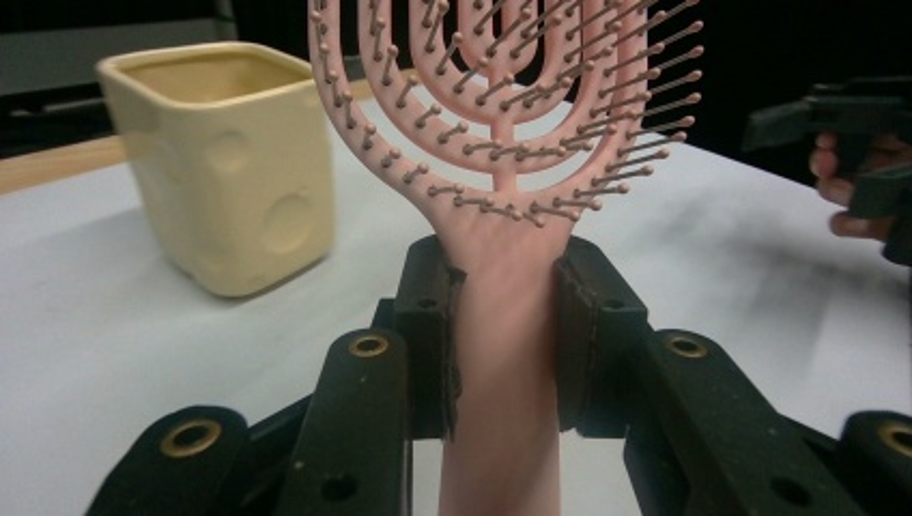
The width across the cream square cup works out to 10.1 cm.
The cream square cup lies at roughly 20.2 cm from the camera.
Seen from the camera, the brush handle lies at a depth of 9.2 cm.
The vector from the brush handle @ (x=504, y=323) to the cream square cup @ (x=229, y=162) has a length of 16.4 cm.
